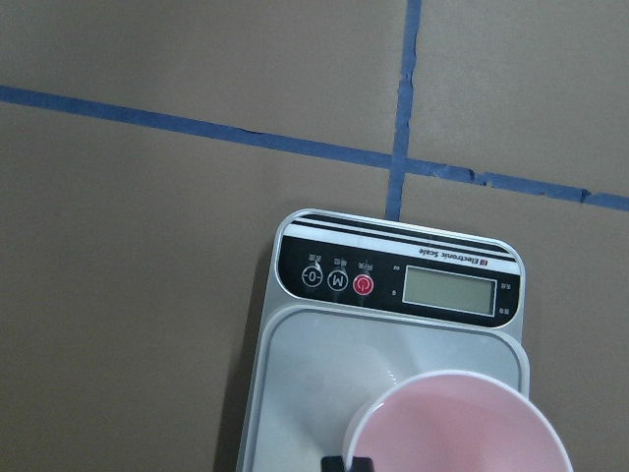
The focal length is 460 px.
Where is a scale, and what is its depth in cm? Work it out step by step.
Location: (376, 304)
Edges: (259, 337), (528, 381)
Size in the image = √((528 − 259)² + (381 − 337)²) = 273 px
True size ≈ 14.6 cm
Depth = focal length × true size / size in the image = 460 × 14.6 / 273 = 24.6 cm
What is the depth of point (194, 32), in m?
0.295
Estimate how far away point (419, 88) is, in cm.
30.4
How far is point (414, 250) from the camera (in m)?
0.266
